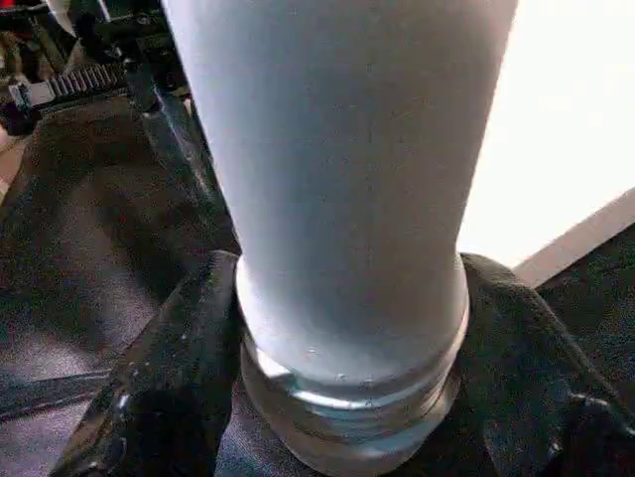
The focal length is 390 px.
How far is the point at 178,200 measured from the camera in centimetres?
20.5

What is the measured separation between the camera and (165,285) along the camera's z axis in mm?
171

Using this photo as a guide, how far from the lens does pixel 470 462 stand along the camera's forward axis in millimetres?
115

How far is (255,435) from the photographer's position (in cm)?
12.6

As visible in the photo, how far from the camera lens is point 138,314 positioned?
0.532ft
